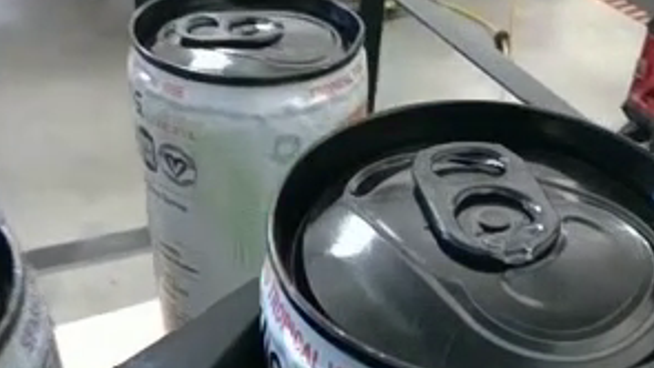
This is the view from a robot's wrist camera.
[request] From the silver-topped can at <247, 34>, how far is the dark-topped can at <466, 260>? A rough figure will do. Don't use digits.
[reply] one hundred six millimetres
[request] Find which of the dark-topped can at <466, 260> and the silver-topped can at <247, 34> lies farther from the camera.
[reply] the silver-topped can
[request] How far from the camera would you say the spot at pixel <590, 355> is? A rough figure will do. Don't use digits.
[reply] seventy-four millimetres
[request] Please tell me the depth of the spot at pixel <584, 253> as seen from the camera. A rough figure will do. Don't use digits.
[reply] eighty-four millimetres
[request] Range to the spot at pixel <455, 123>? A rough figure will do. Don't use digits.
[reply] one hundred one millimetres
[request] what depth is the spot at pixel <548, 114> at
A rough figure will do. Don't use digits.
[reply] one hundred one millimetres
